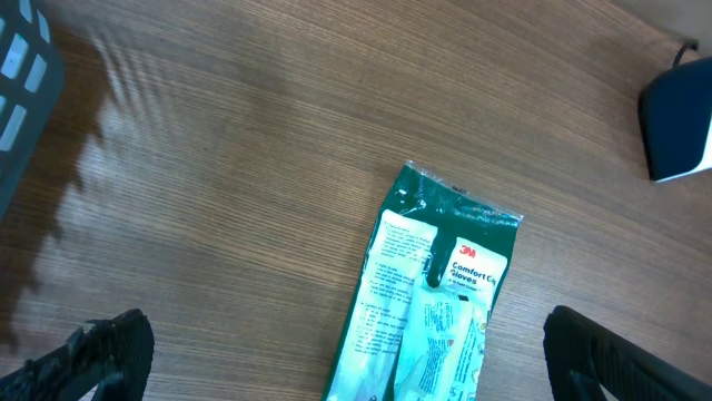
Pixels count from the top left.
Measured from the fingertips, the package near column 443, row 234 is 233 mm away.
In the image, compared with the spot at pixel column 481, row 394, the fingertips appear higher.
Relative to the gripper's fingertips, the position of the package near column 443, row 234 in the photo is higher.
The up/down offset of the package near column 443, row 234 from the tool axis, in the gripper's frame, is 92 mm down.
